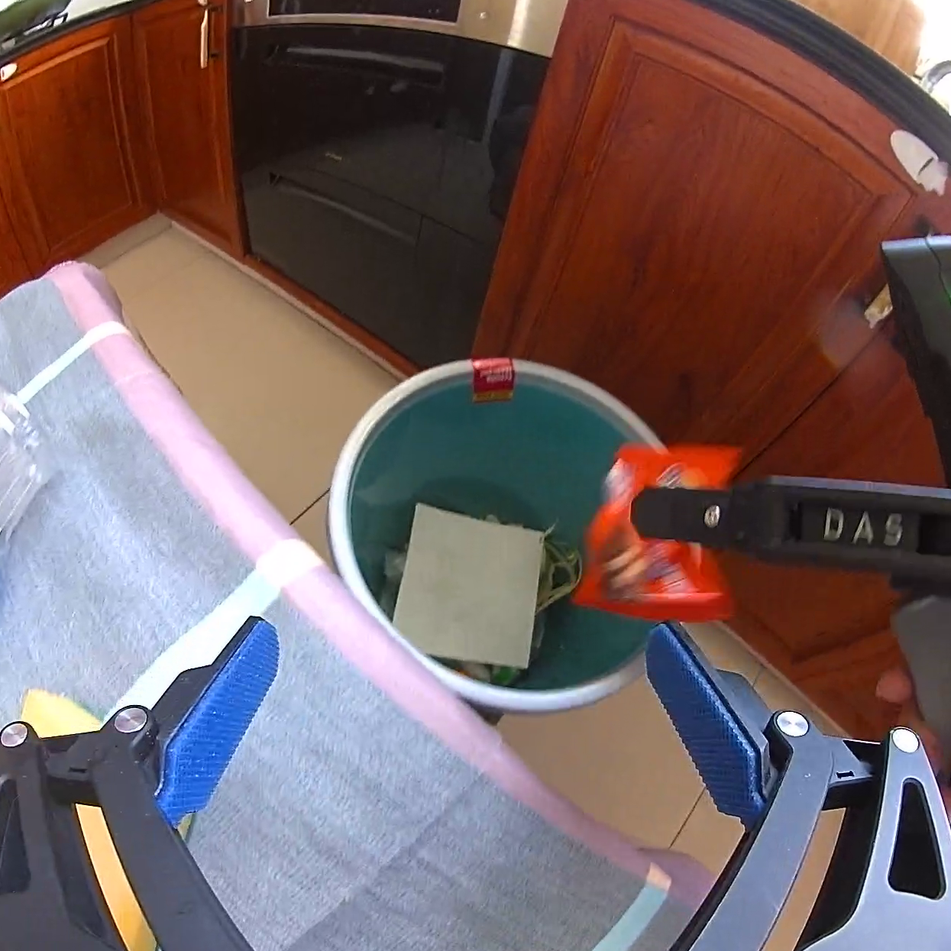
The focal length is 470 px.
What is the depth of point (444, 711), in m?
0.165
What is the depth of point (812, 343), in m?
0.319
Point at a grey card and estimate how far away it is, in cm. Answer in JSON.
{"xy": [468, 584], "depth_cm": 44.4}
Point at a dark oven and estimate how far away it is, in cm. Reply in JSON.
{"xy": [381, 176], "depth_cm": 50.6}
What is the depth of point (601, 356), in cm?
50.2
